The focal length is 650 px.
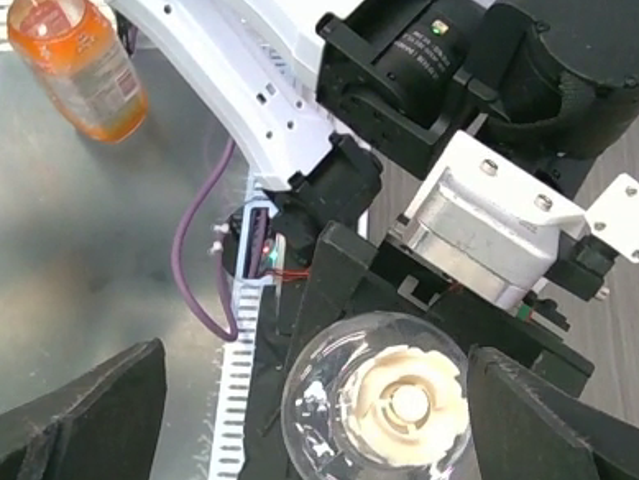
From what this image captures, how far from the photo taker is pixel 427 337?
0.188m

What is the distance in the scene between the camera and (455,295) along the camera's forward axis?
253 millimetres

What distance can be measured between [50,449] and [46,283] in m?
0.614

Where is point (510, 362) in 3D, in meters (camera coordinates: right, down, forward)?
(0.038, 0.024, 0.126)

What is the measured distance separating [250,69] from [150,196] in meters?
0.268

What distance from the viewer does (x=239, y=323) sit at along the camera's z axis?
61.1 centimetres

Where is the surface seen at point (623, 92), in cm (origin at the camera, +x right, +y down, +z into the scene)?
(10.6, -5.1, 22.5)

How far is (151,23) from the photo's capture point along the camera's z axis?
0.439m

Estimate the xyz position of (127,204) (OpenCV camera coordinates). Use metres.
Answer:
(-0.203, -0.037, 0.685)

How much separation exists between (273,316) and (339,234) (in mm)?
376

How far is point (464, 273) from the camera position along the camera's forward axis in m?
0.195

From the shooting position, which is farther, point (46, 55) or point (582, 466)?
point (46, 55)

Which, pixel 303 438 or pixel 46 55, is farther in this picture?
pixel 46 55

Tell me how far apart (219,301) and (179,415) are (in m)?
0.113

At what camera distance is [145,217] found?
2.217 ft

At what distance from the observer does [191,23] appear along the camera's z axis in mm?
441

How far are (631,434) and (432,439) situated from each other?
79 mm

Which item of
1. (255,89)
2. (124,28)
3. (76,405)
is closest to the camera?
(76,405)

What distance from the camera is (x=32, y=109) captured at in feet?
2.493

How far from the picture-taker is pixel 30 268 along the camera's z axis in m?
0.662

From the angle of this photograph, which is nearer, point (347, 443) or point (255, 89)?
point (347, 443)

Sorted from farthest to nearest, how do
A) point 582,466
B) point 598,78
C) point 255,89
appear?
point 255,89 > point 598,78 > point 582,466

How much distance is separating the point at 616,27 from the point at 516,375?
167 millimetres
